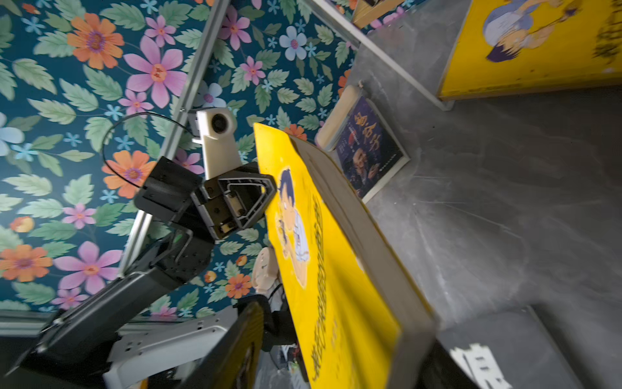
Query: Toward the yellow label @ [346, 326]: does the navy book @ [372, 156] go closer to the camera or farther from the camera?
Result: Closer.
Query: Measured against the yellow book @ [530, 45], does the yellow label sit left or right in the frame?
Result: Left.
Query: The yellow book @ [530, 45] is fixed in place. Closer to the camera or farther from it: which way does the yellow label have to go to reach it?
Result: Farther.
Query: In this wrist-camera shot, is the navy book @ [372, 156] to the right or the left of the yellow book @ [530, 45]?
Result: Left.
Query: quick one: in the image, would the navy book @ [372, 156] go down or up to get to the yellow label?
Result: Down.
